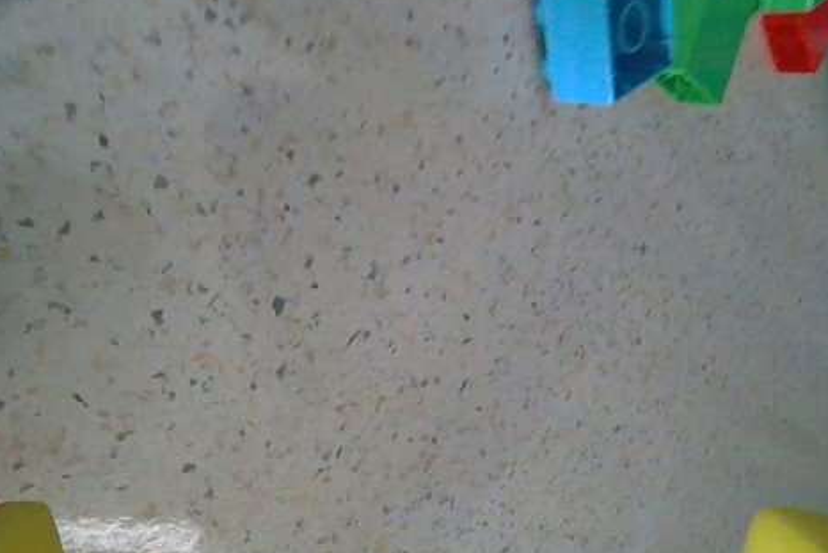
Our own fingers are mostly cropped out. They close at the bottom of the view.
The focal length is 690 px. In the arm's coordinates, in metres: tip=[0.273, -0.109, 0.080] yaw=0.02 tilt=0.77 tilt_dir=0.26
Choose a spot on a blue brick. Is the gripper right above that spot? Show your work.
Blue brick: at (605, 13)
Spot straight below the gripper: (172, 381)
Offset right in the picture ≈ 0.106 m
Offset up in the picture ≈ 0.073 m
Picture right, in the arm's axes = (cos(yaw), sin(yaw)) = (cos(0.02), sin(0.02)) = (1.000, 0.020)
Picture up, in the arm's axes = (-sin(yaw), cos(yaw)) = (-0.020, 1.000)
Move = offset right × picture right + offset up × picture up = 0.106 × (1.000, 0.020) + 0.073 × (-0.020, 1.000) = (0.105, 0.075) m
Goal = tip + move = (0.273, -0.109) + (0.105, 0.075) = (0.378, -0.034) m
Distance to move = √(0.105² + 0.075²) = 0.129 m
Lined up (within 0.02 m)? 0.129 ≥ 0.02, so no
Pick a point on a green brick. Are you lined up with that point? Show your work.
Green brick: at (715, 2)
Spot straight below the gripper: (172, 381)
Offset right in the picture ≈ 0.178 m
Offset up in the picture ≈ 0.080 m
Picture right, in the arm's axes = (cos(yaw), sin(yaw)) = (cos(0.02), sin(0.02)) = (1.000, 0.020)
Picture up, in the arm's axes = (-sin(yaw), cos(yaw)) = (-0.020, 1.000)
Move = offset right × picture right + offset up × picture up = 0.178 × (1.000, 0.020) + 0.080 × (-0.020, 1.000) = (0.176, 0.084) m
Goal = tip + move = (0.273, -0.109) + (0.176, 0.084) = (0.449, -0.025) m
Distance to move = √(0.176² + 0.084²) = 0.195 m
Lined up (within 0.02 m)? 0.195 ≥ 0.02, so no
